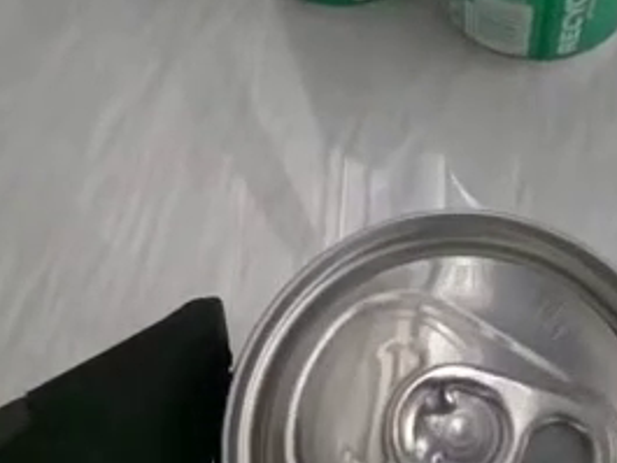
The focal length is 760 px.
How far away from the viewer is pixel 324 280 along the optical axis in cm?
9.2

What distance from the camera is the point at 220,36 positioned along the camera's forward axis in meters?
0.258

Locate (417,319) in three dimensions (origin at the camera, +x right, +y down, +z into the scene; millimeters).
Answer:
(13, 10, 88)

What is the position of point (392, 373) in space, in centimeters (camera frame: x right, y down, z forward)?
(1.0, 1.6, 8.7)

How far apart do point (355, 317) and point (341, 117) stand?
0.157m

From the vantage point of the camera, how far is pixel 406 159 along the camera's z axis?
0.756ft

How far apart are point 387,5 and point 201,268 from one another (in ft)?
0.347

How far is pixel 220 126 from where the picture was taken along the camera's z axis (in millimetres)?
246

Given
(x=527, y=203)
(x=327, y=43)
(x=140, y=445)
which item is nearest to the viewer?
(x=140, y=445)

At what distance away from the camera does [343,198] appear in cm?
23.0

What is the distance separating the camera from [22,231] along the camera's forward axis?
0.802 feet

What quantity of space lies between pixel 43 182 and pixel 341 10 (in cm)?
11.1

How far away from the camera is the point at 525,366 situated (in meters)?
0.085

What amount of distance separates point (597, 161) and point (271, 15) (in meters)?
0.118

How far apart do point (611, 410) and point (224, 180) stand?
170 millimetres

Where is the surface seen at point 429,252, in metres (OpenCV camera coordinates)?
(0.015, 0.002, 0.090)

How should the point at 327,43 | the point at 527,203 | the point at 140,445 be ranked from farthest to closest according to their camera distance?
the point at 327,43 > the point at 527,203 > the point at 140,445

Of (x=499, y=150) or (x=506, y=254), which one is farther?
(x=499, y=150)

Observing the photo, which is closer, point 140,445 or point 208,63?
point 140,445

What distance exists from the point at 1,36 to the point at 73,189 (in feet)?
0.227

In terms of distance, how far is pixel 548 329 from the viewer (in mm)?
87

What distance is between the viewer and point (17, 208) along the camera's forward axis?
248 mm

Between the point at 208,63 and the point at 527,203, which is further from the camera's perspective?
the point at 208,63
